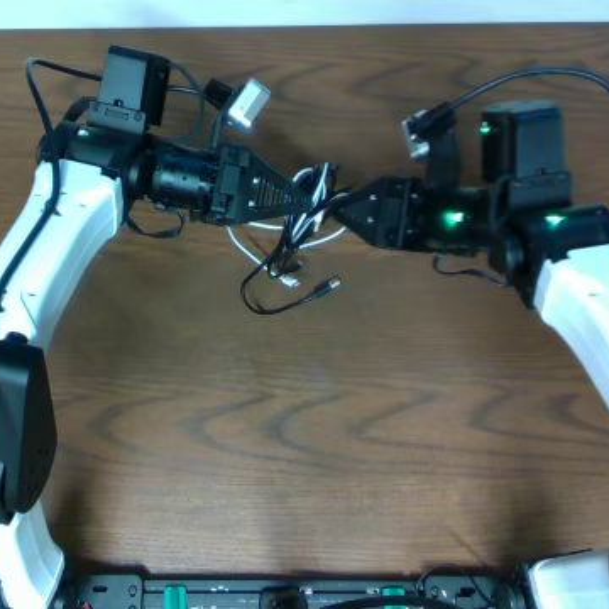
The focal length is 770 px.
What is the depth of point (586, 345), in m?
0.529
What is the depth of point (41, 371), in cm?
47.2
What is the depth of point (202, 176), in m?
0.689
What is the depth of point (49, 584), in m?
0.672
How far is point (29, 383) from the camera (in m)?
0.456
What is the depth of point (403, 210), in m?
0.688
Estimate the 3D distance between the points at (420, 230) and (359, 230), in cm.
6.1
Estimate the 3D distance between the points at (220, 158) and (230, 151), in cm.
1.1
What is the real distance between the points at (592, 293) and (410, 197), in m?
0.205
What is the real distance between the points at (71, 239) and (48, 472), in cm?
16.3
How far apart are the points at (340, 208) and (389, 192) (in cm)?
7.0
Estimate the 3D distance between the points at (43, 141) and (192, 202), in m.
0.146
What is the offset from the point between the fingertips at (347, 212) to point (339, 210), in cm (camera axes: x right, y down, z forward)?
-1.2, 0.1, -2.2
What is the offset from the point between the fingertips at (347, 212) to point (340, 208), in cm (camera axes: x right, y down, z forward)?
-1.1, -0.1, -2.4
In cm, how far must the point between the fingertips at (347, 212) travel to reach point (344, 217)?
3.1
